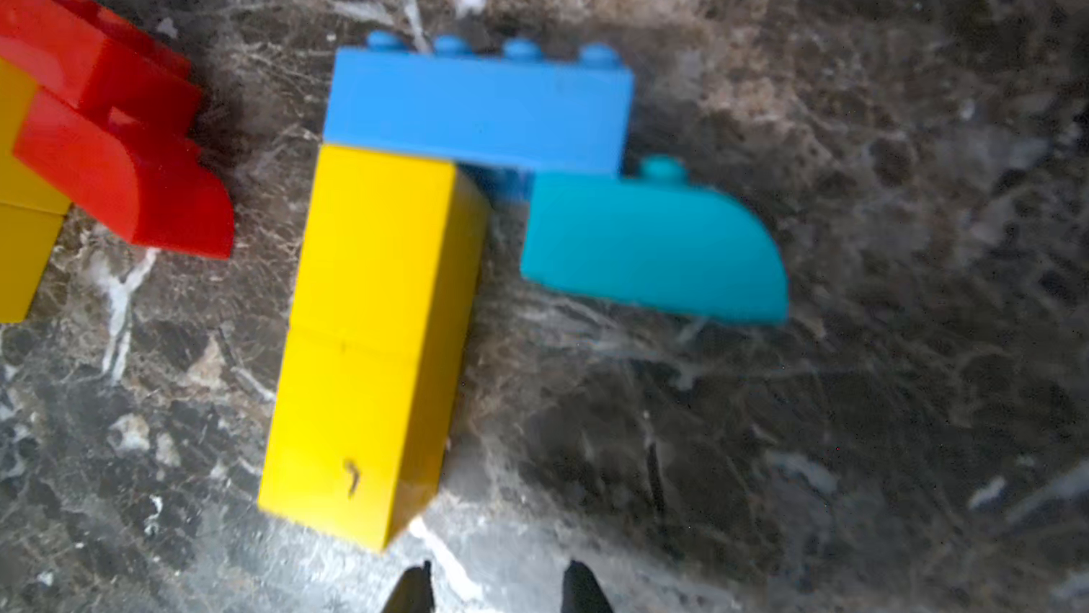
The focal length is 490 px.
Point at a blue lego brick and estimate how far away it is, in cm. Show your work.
Location: (661, 244)
Edges: (531, 209), (779, 255)
Span in pixels = sqrt((779 - 531)^2 + (255 - 209)^2) = 252 px
Real span ≈ 4.5 cm
Depth = focal length * real span / span in pixels = 490 * 4.5 / 252 = 8.8 cm
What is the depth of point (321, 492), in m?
0.10
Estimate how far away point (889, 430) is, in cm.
10.8
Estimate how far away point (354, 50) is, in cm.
10.5
